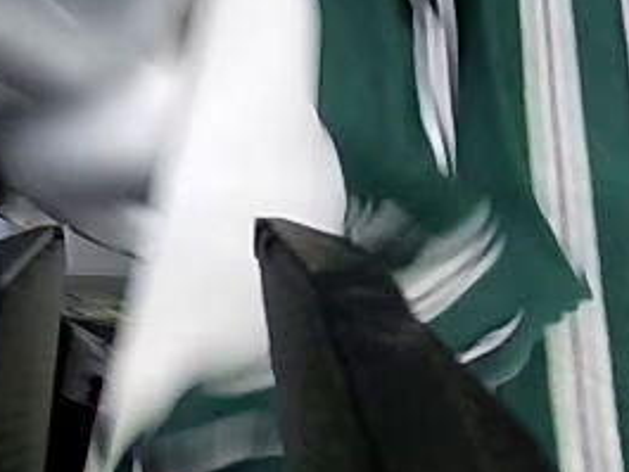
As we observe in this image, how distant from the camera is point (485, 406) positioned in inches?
2.69

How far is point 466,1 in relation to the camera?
185 mm

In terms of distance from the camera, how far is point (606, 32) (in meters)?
0.18

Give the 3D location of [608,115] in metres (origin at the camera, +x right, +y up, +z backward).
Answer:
(0.065, 0.028, -0.173)

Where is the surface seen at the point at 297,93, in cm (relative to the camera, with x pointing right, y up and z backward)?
(-0.4, 3.7, -18.5)

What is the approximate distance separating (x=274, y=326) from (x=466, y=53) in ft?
0.38

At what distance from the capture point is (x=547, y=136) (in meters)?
0.17

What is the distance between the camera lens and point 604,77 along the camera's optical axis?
176mm

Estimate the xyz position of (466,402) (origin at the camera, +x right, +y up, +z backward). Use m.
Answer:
(0.013, -0.014, -0.068)

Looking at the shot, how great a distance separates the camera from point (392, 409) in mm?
66

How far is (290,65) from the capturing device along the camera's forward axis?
18.7cm

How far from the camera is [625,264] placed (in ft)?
0.53

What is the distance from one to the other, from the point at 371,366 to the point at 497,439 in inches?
0.45

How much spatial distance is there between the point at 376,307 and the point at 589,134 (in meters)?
0.12

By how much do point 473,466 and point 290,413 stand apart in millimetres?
23

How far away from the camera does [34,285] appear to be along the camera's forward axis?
8.0 cm

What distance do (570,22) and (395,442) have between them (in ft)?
0.48
